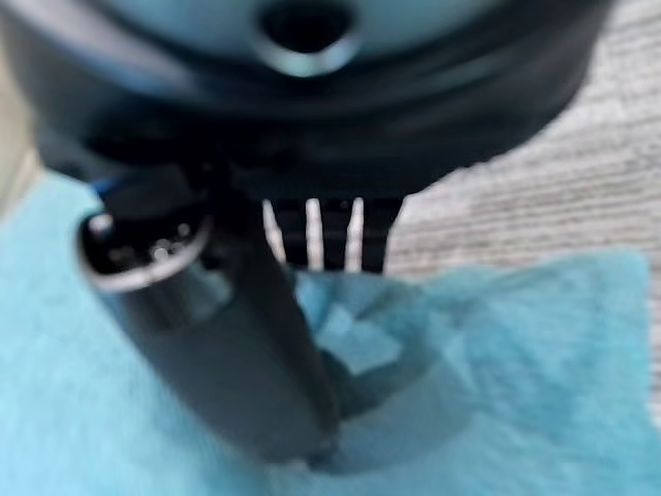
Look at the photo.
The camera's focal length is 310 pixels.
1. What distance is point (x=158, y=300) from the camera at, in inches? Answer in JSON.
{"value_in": 2.5}
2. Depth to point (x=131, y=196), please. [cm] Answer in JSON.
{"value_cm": 6.3}
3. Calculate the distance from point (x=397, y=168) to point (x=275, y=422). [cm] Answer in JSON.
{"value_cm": 8.6}
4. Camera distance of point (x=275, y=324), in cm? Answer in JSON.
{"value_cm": 8.5}
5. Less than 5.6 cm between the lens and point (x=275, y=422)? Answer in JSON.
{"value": false}
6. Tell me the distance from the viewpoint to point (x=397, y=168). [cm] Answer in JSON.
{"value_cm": 6.5}
